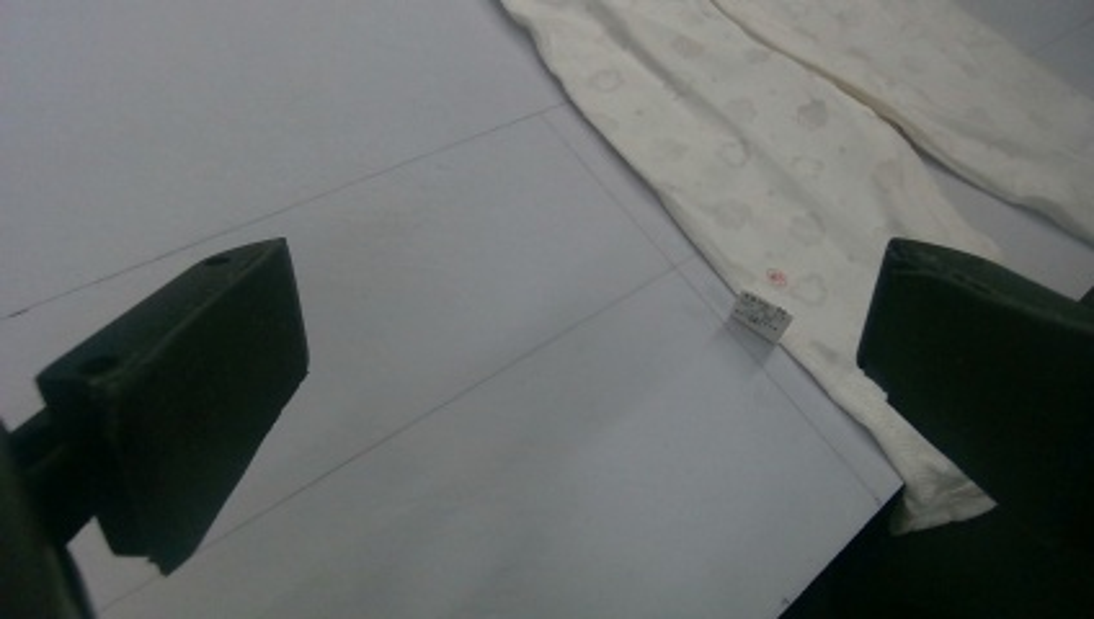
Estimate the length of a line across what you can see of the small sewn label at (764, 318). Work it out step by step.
Actual size: about 2.0 cm
Edges: (732, 303), (785, 329)
Size in pixels = sqrt((785 - 732)^2 + (329 - 303)^2) = 59 px
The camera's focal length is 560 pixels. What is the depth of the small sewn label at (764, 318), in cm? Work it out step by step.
Distance = focal length * actual size / size in pixels = 560 * 2.0 / 59 = 19.0 cm
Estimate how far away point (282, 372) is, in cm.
8.0
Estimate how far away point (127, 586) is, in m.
0.139
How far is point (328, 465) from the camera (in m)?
0.161
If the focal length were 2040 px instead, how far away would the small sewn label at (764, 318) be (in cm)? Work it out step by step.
Distance = focal length * actual size / size in pixels = 2040 * 2.0 / 59 = 69.2 cm
